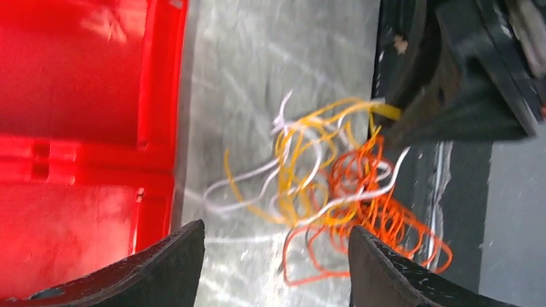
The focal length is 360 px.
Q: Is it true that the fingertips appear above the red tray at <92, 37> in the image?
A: No
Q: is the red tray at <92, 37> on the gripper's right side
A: No
